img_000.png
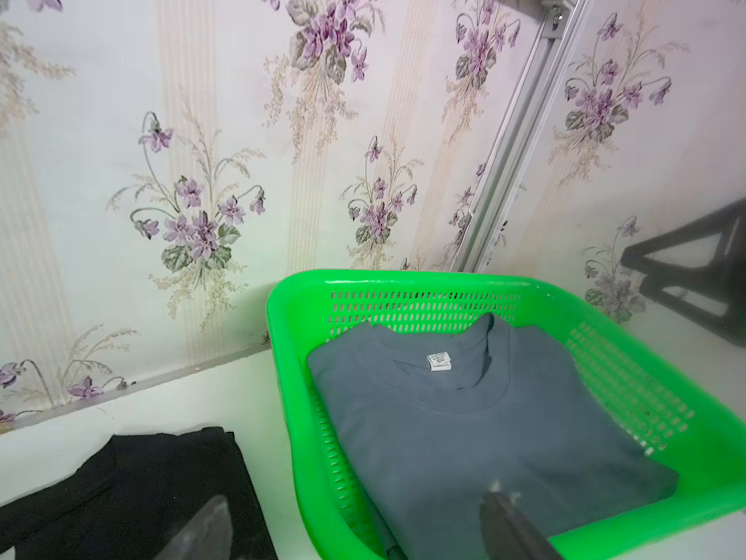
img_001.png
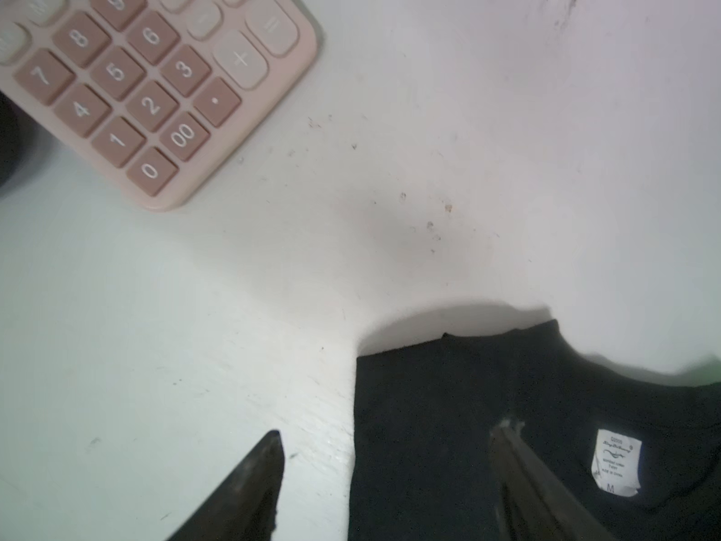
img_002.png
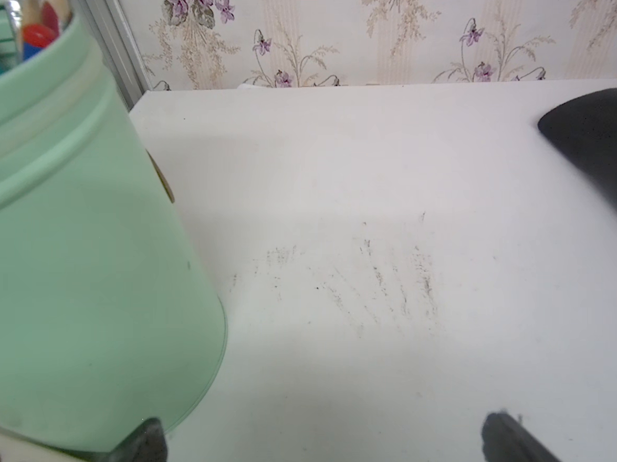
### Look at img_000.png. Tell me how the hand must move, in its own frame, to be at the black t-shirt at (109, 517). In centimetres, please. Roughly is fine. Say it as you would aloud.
left fifteen centimetres, down eleven centimetres, forward seven centimetres

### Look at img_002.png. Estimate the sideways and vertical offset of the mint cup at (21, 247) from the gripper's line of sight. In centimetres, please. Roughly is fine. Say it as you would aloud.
left eight centimetres, up four centimetres

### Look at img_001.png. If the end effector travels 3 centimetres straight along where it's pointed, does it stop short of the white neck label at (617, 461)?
yes

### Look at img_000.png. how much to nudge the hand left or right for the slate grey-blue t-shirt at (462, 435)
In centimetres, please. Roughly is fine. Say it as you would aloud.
right nine centimetres

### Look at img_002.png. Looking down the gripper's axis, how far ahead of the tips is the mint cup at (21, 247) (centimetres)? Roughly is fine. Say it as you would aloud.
two centimetres

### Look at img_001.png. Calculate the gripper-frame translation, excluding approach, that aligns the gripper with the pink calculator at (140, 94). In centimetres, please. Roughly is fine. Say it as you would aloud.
left eleven centimetres, up nine centimetres

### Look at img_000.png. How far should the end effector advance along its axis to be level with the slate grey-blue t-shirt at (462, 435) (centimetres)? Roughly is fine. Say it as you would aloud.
seventeen centimetres

